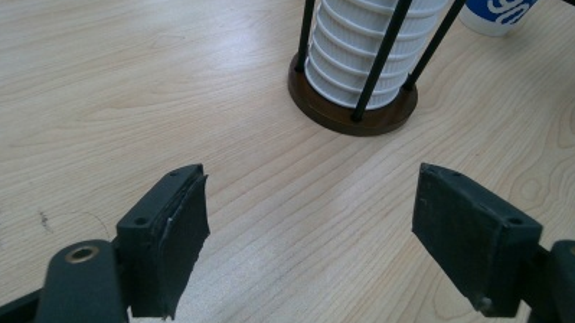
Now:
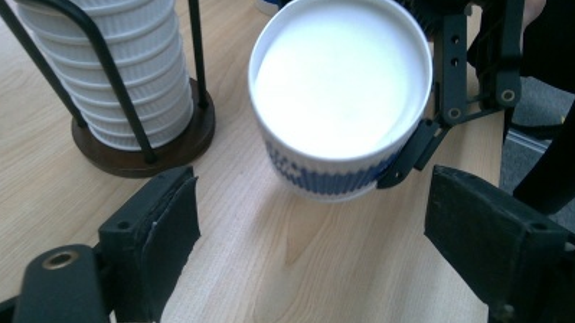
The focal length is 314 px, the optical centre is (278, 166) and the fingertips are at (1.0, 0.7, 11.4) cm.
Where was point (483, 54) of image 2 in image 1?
out of view
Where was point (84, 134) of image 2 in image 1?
[297, 78]
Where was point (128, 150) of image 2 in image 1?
[338, 104]
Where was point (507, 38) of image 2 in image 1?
out of view
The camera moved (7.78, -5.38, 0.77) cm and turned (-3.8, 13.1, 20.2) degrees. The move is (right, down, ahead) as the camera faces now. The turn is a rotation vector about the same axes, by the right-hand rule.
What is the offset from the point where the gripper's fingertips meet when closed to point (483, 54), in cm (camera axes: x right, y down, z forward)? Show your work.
Match in image 1: out of view, so can't triangulate
Depth by eye ≈ 15.0 cm
Right of the camera = (x - centre x) · depth / focal length = (483 - 278) · 15.0 / 314 = 9.8 cm
Down from the camera = (y - centre y) · depth / focal length = (54 - 166) · 15.0 / 314 = -5.4 cm
From the fingertips = (right, down, depth) - fingertips = (9.8, -5.4, 15.0) - (1.0, 0.7, 11.4) = (8.8, -6.1, 3.6) cm
Between the fingers? no
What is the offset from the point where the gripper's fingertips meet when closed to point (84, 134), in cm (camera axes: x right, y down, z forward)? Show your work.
Match in image 1: (297, 78)
Lens distortion: small
With the camera's turn undone = (297, 78) rotated by (3.8, -13.1, -20.2) degrees = (189, 65)
Shift in x = 189 - 84 = 105 px
Pixels from centre = 189 - 278 = -89 px
Depth = (focal length · move right - pixels from centre · move ahead) / shift = (314 · 7.78 - (-89) · 0.77) / 105 = (2442.92 - (-68.53)) / 105 = 2511.45 / 105 = 23.9 cm
Right of the camera ≈ -15.0 cm
Down from the camera ≈ -2.4 cm
From the fingertips = (right, down, depth) - fingertips = (-15.0, -2.4, 23.9) - (1.0, 0.7, 11.4) = (-16.0, -3.1, 12.5) cm
Between the fingers? no
